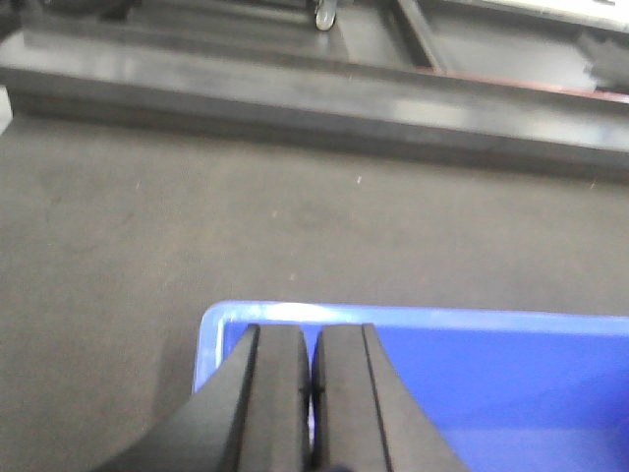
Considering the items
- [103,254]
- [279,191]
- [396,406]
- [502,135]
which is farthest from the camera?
[502,135]

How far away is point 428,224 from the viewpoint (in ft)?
2.40

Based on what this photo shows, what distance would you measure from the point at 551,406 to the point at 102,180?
0.60 meters

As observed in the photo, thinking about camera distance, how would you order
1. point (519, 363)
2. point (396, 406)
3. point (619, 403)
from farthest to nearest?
point (619, 403) → point (519, 363) → point (396, 406)

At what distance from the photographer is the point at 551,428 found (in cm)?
50.4

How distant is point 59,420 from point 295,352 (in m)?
0.43

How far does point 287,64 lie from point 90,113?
36.6 cm

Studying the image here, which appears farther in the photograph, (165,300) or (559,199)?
(559,199)

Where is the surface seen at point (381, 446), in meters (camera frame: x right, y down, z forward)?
(0.011, 0.034, 0.071)

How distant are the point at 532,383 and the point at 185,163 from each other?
53.2 centimetres

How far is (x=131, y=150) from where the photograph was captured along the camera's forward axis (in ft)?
2.40

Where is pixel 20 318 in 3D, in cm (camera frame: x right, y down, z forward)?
(-29.1, 10.6, 50.1)

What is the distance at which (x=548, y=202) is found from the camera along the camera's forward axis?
83.5 centimetres

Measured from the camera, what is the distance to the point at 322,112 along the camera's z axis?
78.9 cm

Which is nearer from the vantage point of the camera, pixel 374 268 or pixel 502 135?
pixel 374 268

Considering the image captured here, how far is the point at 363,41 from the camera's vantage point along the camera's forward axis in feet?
4.58

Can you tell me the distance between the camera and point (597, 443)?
0.50 m

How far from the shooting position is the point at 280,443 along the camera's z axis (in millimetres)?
75

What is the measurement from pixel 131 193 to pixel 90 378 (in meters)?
0.28

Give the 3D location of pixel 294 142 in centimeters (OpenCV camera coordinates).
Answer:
(-1.6, -12.4, 82.8)

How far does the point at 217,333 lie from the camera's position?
0.31 meters

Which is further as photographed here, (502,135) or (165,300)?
(502,135)

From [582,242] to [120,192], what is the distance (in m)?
0.71
